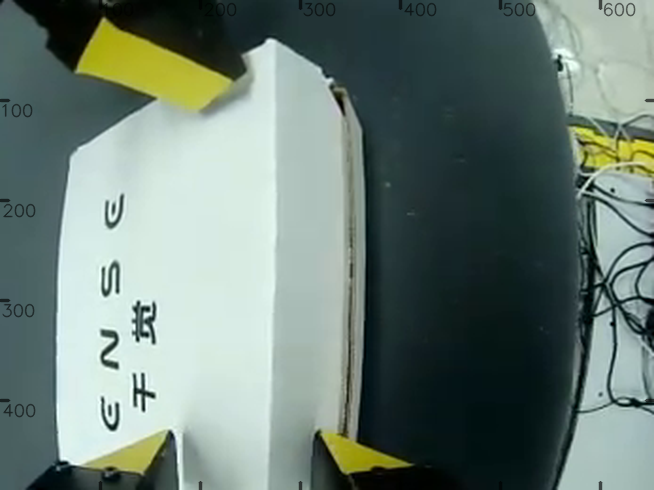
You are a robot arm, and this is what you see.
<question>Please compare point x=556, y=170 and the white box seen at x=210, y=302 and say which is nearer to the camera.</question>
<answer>The white box seen at x=210, y=302.</answer>
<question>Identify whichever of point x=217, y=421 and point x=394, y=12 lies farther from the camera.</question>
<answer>Point x=394, y=12.</answer>
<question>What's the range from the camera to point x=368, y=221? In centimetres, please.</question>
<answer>17.2 cm.</answer>
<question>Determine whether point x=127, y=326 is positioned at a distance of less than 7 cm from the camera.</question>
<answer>Nope.</answer>
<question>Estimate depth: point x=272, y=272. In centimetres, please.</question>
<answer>10.6 cm.</answer>
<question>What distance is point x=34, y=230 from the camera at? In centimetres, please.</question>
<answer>25.0 cm.</answer>
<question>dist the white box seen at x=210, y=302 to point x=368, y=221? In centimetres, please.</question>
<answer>8.3 cm.</answer>
